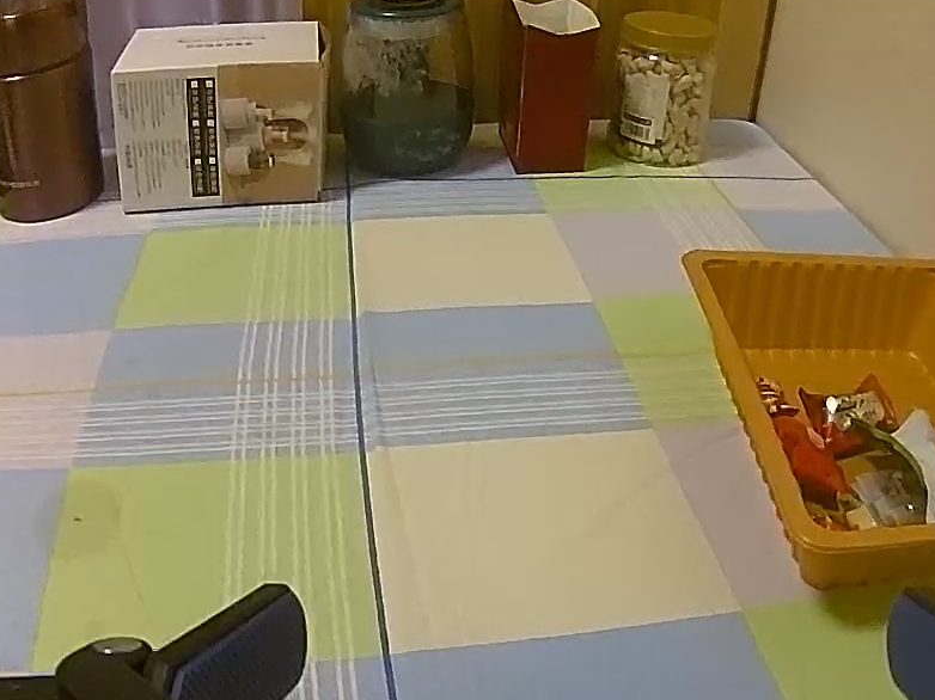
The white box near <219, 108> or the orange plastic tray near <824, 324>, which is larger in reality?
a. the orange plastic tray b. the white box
a
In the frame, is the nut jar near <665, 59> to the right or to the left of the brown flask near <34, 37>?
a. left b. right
b
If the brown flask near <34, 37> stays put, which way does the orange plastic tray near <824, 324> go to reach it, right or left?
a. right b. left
b
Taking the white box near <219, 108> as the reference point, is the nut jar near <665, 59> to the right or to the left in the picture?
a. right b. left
a
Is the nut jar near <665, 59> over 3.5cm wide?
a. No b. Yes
b
